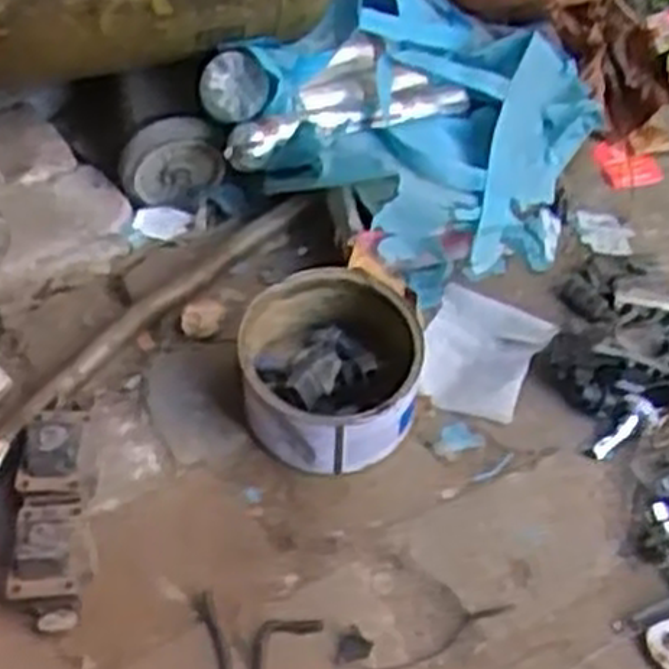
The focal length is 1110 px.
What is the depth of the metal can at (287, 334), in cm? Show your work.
Opposite edges: (331, 267), (331, 475)
True size ≈ 18.1 cm
Size in pixels = 475 − 267 = 208 px
Distance = focal length × true size / size in pixels = 1110 × 18.1 / 208 = 96.6 cm
